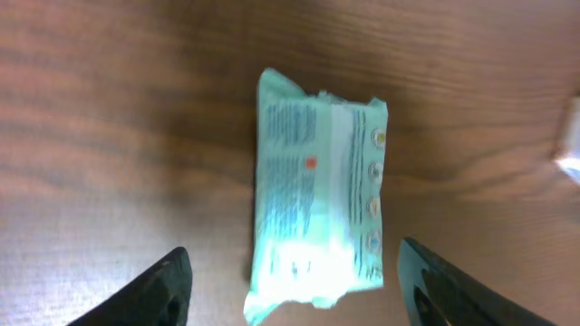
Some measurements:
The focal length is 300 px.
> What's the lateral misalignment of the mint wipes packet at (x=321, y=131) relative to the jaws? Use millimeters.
The off-center distance of the mint wipes packet from the gripper centerline is 16 mm right.
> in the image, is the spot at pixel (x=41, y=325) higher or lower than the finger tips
In the image, the spot at pixel (x=41, y=325) appears lower than the finger tips.
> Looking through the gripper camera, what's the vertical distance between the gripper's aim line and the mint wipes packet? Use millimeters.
In the tool frame, the up-or-down offset from the tool line to the mint wipes packet is 24 mm up.
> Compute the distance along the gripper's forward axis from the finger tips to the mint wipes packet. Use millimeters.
The approach-axis offset between the TCP and the mint wipes packet is 66 mm.
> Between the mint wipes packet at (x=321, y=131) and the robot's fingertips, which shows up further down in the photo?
In the photo, the robot's fingertips appear further down.
